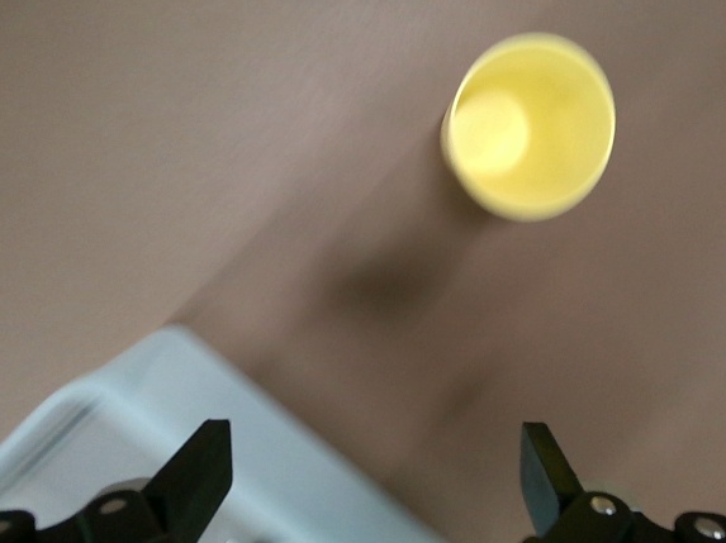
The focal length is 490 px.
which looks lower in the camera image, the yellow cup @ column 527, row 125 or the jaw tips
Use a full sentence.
The jaw tips are lower in the camera image.
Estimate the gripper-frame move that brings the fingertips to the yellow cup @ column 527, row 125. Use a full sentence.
The hand-frame displacement from the fingertips to the yellow cup @ column 527, row 125 is 8.0 centimetres to the right, 12.1 centimetres up and 13.7 centimetres forward.
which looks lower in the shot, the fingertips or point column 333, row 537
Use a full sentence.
Point column 333, row 537 is lower in the shot.
